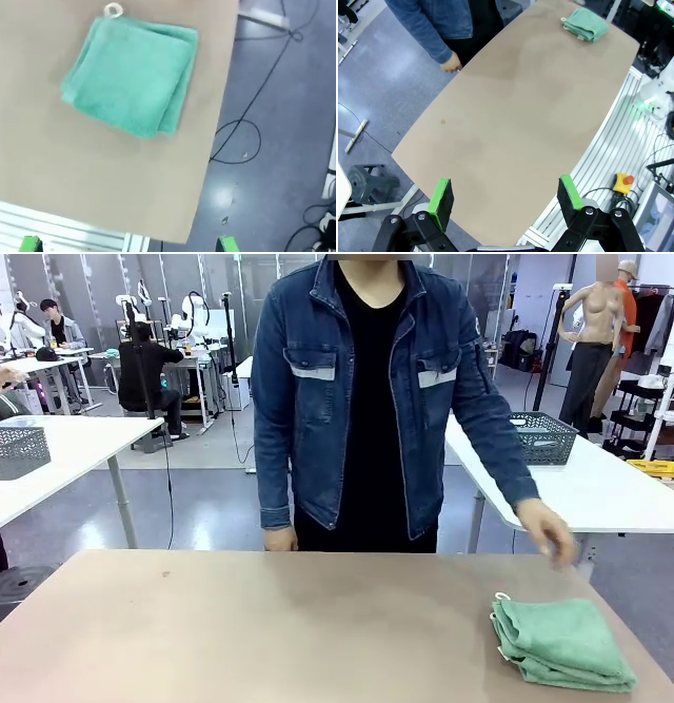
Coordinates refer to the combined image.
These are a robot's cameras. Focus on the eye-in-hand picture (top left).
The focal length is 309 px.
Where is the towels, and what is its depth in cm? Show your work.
Location: (133, 74)
Endpoints: (78, 57), (187, 89)
Span in the image = √((187 - 78)² + (89 - 57)²) = 114 px
Actual span ≈ 19.2 cm
Depth = focal length × actual span / span in the image = 309 × 19.2 / 114 = 52.0 cm
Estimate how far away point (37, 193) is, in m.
0.571
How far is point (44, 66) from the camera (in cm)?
54.1
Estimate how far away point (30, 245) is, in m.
0.119
